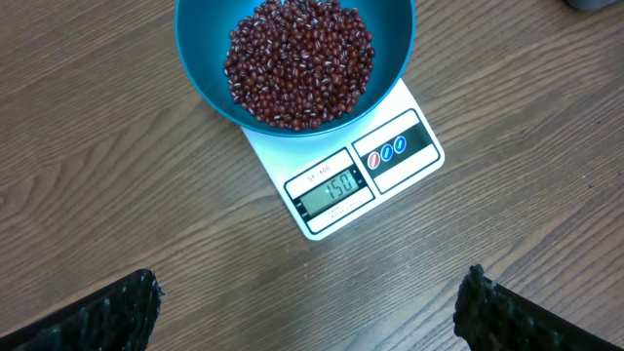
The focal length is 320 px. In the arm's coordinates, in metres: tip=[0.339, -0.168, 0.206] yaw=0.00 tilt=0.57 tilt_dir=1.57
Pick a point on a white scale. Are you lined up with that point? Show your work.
White scale: pixel (341, 170)
Spot straight below the gripper: (312, 238)
Offset right in the picture: about 0.027 m
Offset up in the picture: about 0.062 m
Picture right, in the arm's axes = (cos(yaw), sin(yaw)) = (cos(0.00), sin(0.00)) = (1.000, 0.000)
Picture up, in the arm's axes = (-sin(yaw), cos(yaw)) = (0.000, 1.000)
Move = offset right * picture right + offset up * picture up = 0.027 * (1.000, 0.000) + 0.062 * (0.000, 1.000) = (0.027, 0.062) m
Goal = tip + move = (0.339, -0.168) + (0.027, 0.062) = (0.366, -0.106) m
Length of the move = sqrt(0.027^2 + 0.062^2) = 0.068 m
Lined up (within 0.02 m)? 0.068 >= 0.02, so no
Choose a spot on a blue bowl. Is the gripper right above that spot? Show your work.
Blue bowl: pixel (207, 18)
Spot straight below the gripper: (312, 238)
Offset right in the picture: about -0.084 m
Offset up in the picture: about 0.174 m
Picture right, in the arm's axes = (cos(yaw), sin(yaw)) = (cos(0.00), sin(0.00)) = (1.000, 0.000)
Picture up, in the arm's axes = (-sin(yaw), cos(yaw)) = (0.000, 1.000)
Move = offset right * picture right + offset up * picture up = -0.084 * (1.000, 0.000) + 0.174 * (0.000, 1.000) = (-0.084, 0.174) m
Goal = tip + move = (0.339, -0.168) + (-0.084, 0.174) = (0.255, 0.006) m
Length of the move = sqrt((-0.084)^2 + 0.174^2) = 0.193 m
Lined up (within 0.02 m)? 0.193 >= 0.02, so no
